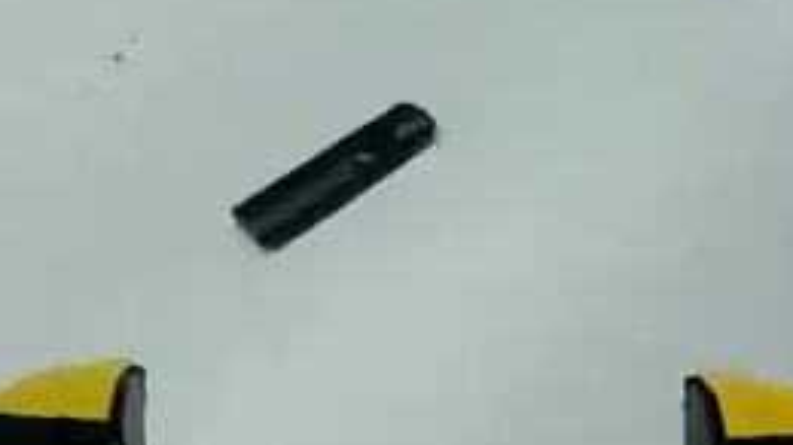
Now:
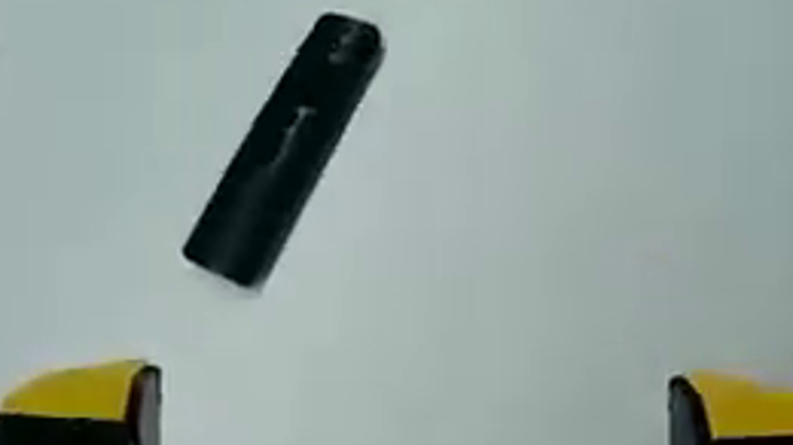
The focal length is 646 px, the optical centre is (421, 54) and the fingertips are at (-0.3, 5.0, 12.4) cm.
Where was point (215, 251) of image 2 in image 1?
[256, 217]
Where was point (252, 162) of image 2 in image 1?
[309, 174]
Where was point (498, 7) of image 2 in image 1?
[536, 134]
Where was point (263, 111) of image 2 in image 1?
[333, 146]
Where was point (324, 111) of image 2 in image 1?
[378, 160]
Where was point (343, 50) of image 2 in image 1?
[406, 129]
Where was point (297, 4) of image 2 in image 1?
[389, 92]
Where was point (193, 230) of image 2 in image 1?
[247, 199]
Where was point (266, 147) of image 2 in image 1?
[323, 168]
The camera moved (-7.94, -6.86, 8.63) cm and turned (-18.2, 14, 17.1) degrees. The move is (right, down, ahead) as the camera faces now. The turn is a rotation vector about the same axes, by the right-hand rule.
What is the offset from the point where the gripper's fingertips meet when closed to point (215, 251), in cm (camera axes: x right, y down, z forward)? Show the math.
Same point in image 1: (256, 217)
Lens distortion: significant, but it mostly cancels in the depth
With the camera's turn undone = (256, 217) rotated by (18.2, -14, -17.1) degrees = (115, 83)
Shift in y = 83 - 251 = -168 px
Pixels from centre = 83 - 54 = 29 px
Depth = (focal length * move down - pixels from centre * move ahead) / shift = (646 * (-6.86) - 29 * 8.63) / (-168) = (-4431.56 - 250.27) / (-168) = -4681.83 / (-168) = 27.9 cm
Right of the camera ≈ -9.6 cm
Down from the camera ≈ 9.1 cm
Offset = (right, down, depth) - fingertips = (-9.6, 9.1, 27.9) - (-0.3, 5.0, 12.4) = (-9.3, 4.1, 15.5) cm
If I closed now, would that point be between the fingertips? no
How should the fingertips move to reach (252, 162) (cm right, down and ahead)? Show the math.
Same point in image 1: (309, 174)
Lens distortion: small
With the camera's turn undone = (309, 174) rotated by (18.2, -14, -17.1) degrees = (153, 24)
Shift in y = 24 - 162 = -138 px
Pixels from centre = 24 - 54 = -30 px
Depth = (focal length * move down - pixels from centre * move ahead) / shift = (646 * (-6.86) - (-30) * 8.63) / (-138) = (-4431.56 - (-258.9)) / (-138) = -4172.66 / (-138) = 30.2 cm
Right of the camera ≈ -8.2 cm
Down from the camera ≈ 5.2 cm
Offset = (right, down, depth) - fingertips = (-8.2, 5.2, 30.2) - (-0.3, 5.0, 12.4) = (-7.9, 0.2, 17.8) cm
If I closed now, would that point be between the fingertips? no
